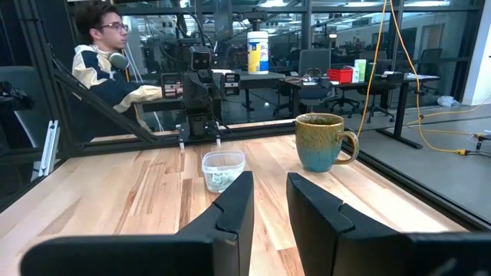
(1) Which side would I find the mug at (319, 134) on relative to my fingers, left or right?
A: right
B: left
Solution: A: right
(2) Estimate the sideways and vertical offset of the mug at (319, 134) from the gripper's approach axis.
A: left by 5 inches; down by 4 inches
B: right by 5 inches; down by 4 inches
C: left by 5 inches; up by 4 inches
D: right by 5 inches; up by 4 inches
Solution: B: right by 5 inches; down by 4 inches
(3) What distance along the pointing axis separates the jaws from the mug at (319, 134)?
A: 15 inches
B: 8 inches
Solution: A: 15 inches
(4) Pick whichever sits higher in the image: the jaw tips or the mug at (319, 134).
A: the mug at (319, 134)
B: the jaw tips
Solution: A: the mug at (319, 134)
